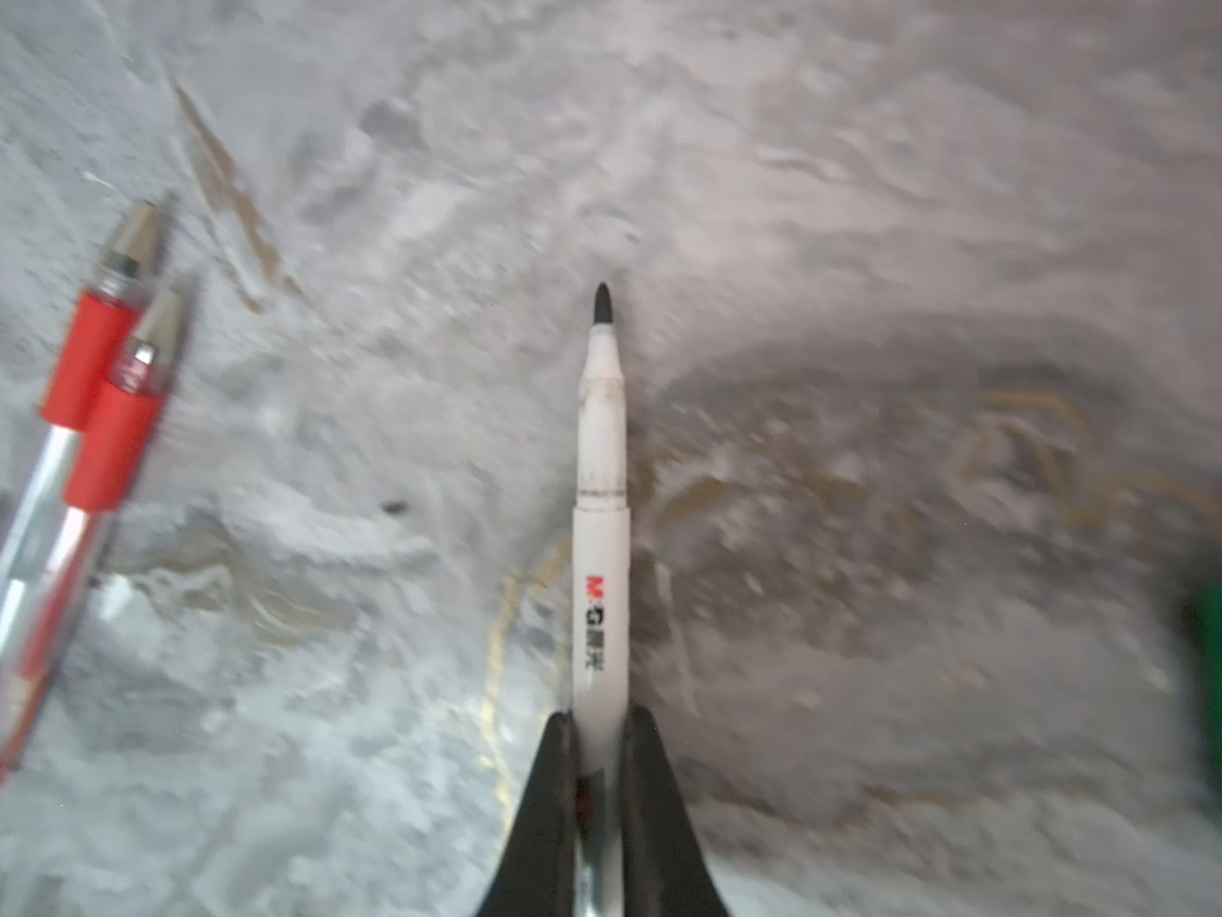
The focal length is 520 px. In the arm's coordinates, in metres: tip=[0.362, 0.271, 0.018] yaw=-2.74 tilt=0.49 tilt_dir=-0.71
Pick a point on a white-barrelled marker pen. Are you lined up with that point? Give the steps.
White-barrelled marker pen: at (600, 470)
Where the gripper would land: (604, 741)
Offset right in the picture ≈ 0.001 m
Offset up in the picture ≈ 0.048 m
Picture right, in the arm's axes = (cos(yaw), sin(yaw)) = (cos(-2.74), sin(-2.74)) = (-0.920, -0.391)
Picture up, in the arm's axes = (-sin(yaw), cos(yaw)) = (0.391, -0.920)
Move = offset right × picture right + offset up × picture up = 0.001 × (-0.920, -0.391) + 0.048 × (0.391, -0.920) = (0.018, -0.045) m
New position = tip + move = (0.362, 0.271) + (0.018, -0.045) = (0.380, 0.226) m
Distance to move = √(0.018² + (-0.045)²) = 0.048 m
Lined up (within 0.02 m)? 0.048 ≥ 0.02, so no
